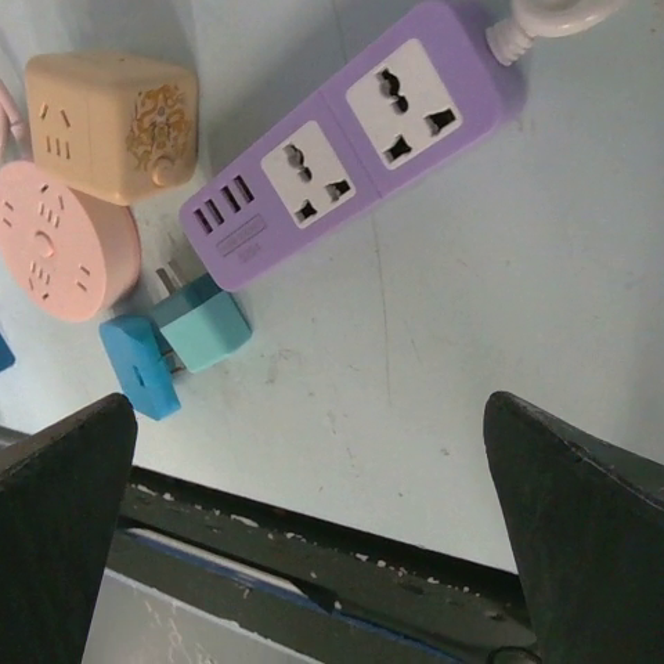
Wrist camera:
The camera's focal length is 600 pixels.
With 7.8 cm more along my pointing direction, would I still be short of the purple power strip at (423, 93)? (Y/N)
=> Y
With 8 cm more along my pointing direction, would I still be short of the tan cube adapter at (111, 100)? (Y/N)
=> Y
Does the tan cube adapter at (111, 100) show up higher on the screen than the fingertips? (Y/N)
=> Y
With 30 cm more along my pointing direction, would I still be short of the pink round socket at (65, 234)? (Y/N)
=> N
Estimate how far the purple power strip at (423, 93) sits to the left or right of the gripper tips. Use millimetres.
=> Right: 40 mm
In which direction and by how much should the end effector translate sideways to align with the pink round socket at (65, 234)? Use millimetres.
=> Left: 139 mm
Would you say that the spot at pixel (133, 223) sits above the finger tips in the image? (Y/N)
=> Y
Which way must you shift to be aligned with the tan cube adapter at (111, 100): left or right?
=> Left
